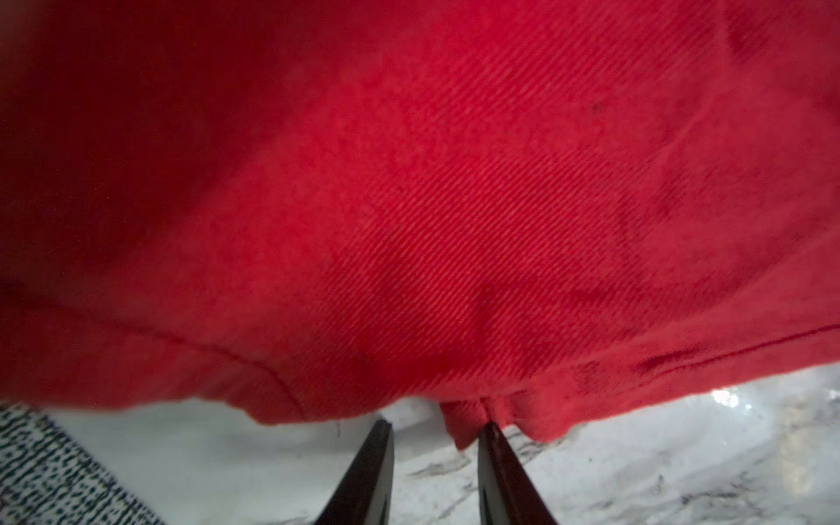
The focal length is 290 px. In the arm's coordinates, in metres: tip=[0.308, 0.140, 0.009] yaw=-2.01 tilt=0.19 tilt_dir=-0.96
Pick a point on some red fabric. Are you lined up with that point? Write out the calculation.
Red fabric: pixel (505, 210)
Going straight down, the gripper lands at: (428, 429)
Offset right in the image: about 0.016 m
Offset up in the image: about 0.068 m
Image right, in the arm's axes = (cos(yaw), sin(yaw)) = (cos(-2.01), sin(-2.01)) = (-0.425, -0.905)
Image up, in the arm's axes = (-sin(yaw), cos(yaw)) = (0.905, -0.425)
Move = offset right * image right + offset up * image up = 0.016 * (-0.425, -0.905) + 0.068 * (0.905, -0.425) = (0.055, -0.043) m
Goal = tip + move = (0.308, 0.140) + (0.055, -0.043) = (0.363, 0.097) m
Length of the move = sqrt(0.055^2 + (-0.043)^2) = 0.070 m
Lined up (within 0.02 m)? 0.070 >= 0.02, so no
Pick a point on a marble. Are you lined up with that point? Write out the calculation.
Marble: pixel (730, 456)
Going straight down, the gripper lands at: (428, 429)
Offset right in the image: about 0.122 m
Offset up in the image: about -0.027 m
Image right, in the arm's axes = (cos(yaw), sin(yaw)) = (cos(-2.01), sin(-2.01)) = (-0.425, -0.905)
Image up, in the arm's axes = (-sin(yaw), cos(yaw)) = (0.905, -0.425)
Move = offset right * image right + offset up * image up = 0.122 * (-0.425, -0.905) + (-0.027) * (0.905, -0.425) = (-0.076, -0.099) m
Goal = tip + move = (0.308, 0.140) + (-0.076, -0.099) = (0.232, 0.041) m
Length of the move = sqrt((-0.076)^2 + (-0.099)^2) = 0.125 m
Lined up (within 0.02 m)? 0.125 >= 0.02, so no
